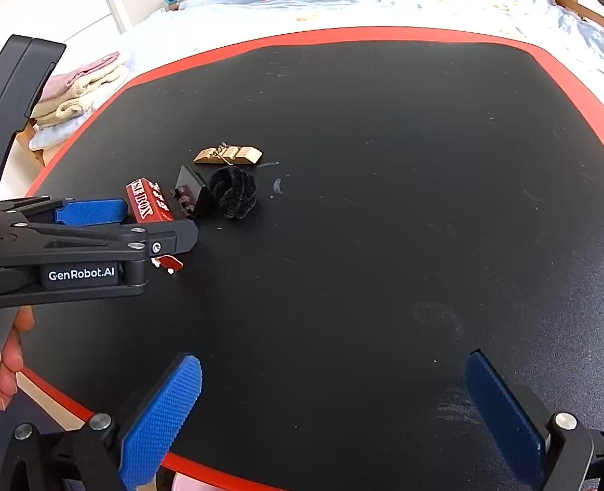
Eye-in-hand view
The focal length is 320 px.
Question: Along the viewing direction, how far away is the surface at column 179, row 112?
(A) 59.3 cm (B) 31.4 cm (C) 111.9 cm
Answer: B

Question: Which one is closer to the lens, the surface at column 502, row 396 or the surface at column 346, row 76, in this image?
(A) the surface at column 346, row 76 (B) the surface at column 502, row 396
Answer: B

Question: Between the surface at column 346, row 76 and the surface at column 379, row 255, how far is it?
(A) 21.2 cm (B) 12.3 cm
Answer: A

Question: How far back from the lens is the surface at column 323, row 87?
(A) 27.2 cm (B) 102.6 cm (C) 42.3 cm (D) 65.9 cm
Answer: A

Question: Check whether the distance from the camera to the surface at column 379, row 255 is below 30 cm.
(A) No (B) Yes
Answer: B

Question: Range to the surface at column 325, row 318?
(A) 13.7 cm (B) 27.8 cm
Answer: A

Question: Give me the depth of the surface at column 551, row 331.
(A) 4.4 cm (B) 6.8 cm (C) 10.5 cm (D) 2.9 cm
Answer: C

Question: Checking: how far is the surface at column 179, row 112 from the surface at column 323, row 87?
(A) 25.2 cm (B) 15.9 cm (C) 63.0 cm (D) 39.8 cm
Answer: B

